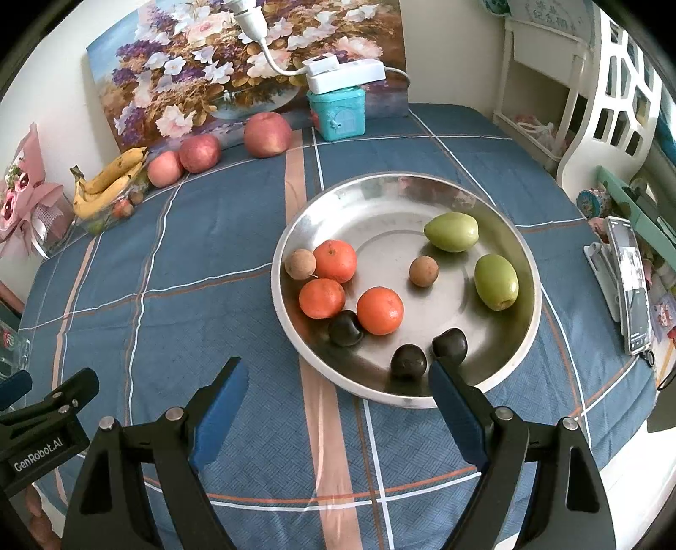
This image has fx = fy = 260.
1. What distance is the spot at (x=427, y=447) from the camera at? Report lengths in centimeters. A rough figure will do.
Roughly 15 cm.
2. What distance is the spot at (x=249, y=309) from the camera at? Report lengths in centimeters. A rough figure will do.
Roughly 22 cm.
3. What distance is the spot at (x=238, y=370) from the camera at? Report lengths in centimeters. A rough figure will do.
Roughly 10 cm.
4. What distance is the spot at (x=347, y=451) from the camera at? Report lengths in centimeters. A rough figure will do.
Roughly 16 cm.
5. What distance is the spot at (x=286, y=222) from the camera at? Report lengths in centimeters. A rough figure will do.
Roughly 27 cm.
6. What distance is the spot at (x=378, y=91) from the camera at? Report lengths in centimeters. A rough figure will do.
Roughly 36 cm.
